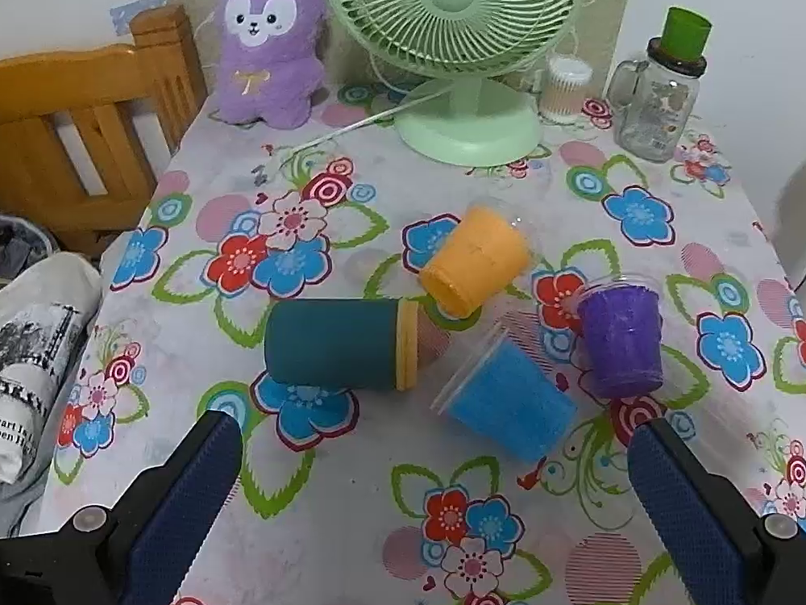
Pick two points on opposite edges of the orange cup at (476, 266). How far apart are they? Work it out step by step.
Physical size: about 6.2 cm
Edge pixels: (446, 236), (501, 291)
Apparent size = sqrt((501 - 446)^2 + (291 - 236)^2) = 78 px
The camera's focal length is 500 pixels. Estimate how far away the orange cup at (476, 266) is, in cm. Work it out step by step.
Distance = focal length * physical size / apparent size = 500 * 6.2 / 78 = 39.7 cm
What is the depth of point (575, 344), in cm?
40.1
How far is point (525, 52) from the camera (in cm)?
41.7
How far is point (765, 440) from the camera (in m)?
0.342
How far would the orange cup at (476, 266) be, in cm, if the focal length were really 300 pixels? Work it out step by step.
Distance = focal length * physical size / apparent size = 300 * 6.2 / 78 = 23.8 cm
